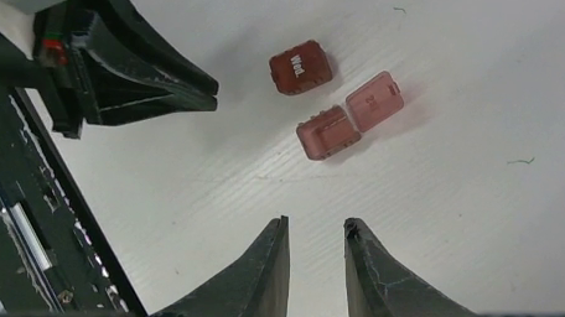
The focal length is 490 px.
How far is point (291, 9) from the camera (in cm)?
37.1
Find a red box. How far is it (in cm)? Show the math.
Pixel: (302, 68)
Edge pixels: (273, 81), (327, 57)
Span in the image = √((327 − 273)² + (81 − 57)²) = 59 px
True span ≈ 4.2 cm
Distance from the camera = focal length × true span ÷ span in the image = 490 × 4.2 ÷ 59 = 34.9 cm
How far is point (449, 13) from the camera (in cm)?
33.6
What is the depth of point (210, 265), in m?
0.38
